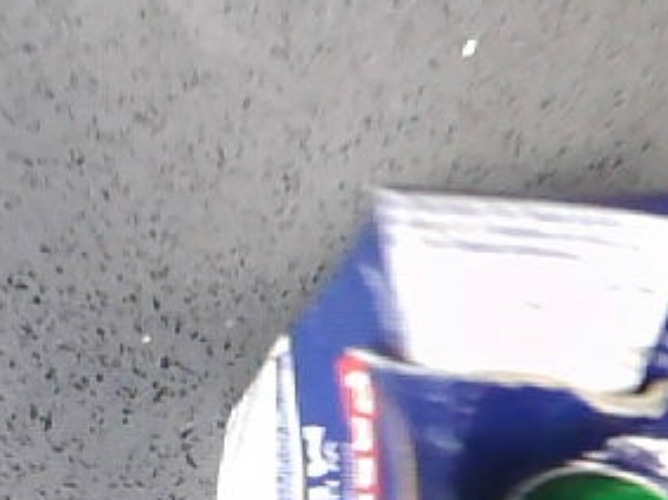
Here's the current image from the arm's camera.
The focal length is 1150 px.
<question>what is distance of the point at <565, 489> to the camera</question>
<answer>It's about 129 millimeters away.</answer>
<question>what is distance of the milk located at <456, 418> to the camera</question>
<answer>It's about 137 millimeters away.</answer>
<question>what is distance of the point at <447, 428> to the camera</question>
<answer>It's about 137 millimeters away.</answer>
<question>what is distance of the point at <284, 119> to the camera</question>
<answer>It's about 359 millimeters away.</answer>
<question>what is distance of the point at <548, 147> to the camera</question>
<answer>It's about 371 millimeters away.</answer>
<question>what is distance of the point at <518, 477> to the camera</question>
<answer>It's about 136 millimeters away.</answer>
